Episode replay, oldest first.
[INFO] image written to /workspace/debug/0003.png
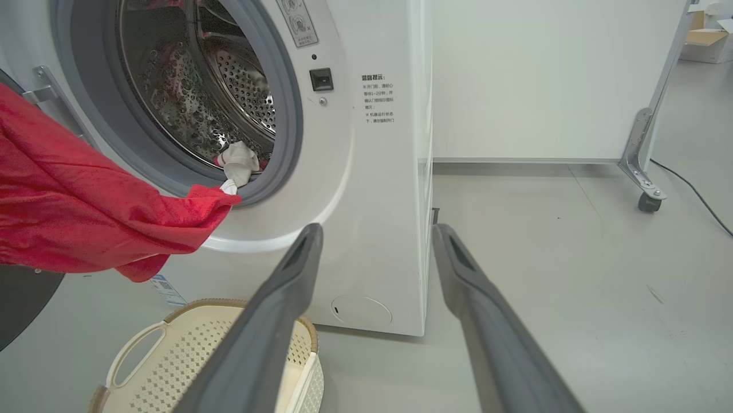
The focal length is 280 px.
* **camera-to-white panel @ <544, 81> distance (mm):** 641
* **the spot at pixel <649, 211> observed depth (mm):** 628
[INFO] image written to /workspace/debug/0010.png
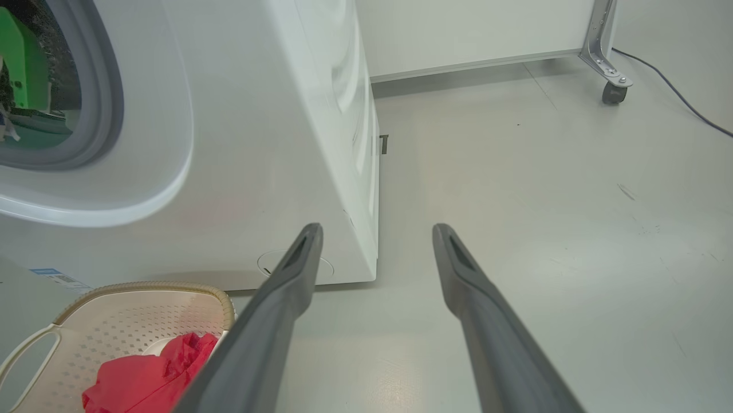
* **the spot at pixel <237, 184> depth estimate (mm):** 248
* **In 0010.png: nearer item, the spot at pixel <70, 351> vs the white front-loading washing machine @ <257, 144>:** white front-loading washing machine @ <257, 144>
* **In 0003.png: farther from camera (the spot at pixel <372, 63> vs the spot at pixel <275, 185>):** spot at pixel <275, 185>
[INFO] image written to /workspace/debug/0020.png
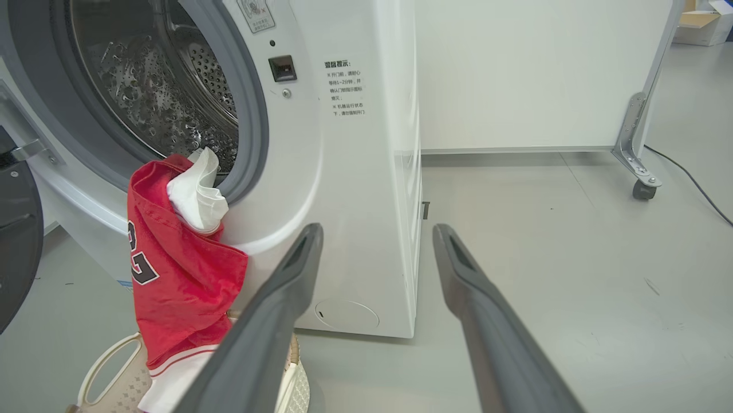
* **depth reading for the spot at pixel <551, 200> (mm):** 663
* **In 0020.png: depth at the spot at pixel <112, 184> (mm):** 342
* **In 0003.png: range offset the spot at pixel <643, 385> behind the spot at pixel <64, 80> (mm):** 61
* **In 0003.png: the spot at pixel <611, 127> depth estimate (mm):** 670
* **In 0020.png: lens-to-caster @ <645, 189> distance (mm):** 597
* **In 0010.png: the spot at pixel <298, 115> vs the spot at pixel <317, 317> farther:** spot at pixel <317, 317>
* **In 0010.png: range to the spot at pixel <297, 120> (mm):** 201
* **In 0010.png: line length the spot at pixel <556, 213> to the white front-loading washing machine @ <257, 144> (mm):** 432
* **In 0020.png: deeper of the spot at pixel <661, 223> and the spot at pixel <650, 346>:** spot at pixel <661, 223>
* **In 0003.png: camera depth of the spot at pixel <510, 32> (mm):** 599
